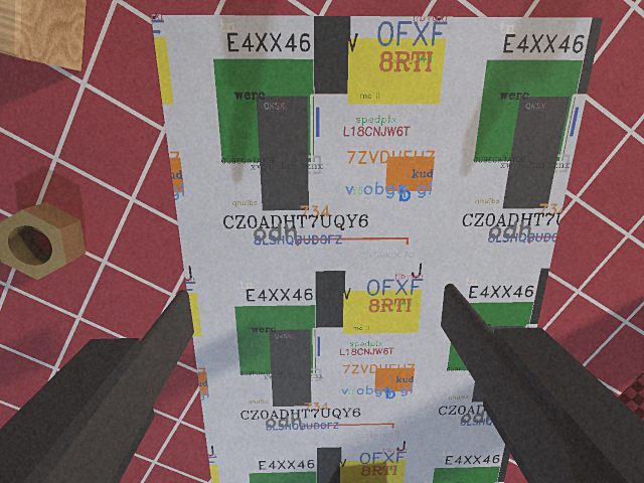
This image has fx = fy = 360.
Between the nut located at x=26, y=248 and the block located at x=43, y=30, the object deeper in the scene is the nut.
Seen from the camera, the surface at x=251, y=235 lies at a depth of 20.0 cm.
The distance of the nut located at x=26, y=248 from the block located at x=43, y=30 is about 10.9 cm.
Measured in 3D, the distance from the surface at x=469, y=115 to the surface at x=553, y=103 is 4.3 cm.
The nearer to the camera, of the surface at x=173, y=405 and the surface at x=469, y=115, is the surface at x=469, y=115.
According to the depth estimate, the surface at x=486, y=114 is 18.4 cm from the camera.
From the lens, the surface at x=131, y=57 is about 17.1 cm away.
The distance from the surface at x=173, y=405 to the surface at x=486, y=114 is 25.1 cm.
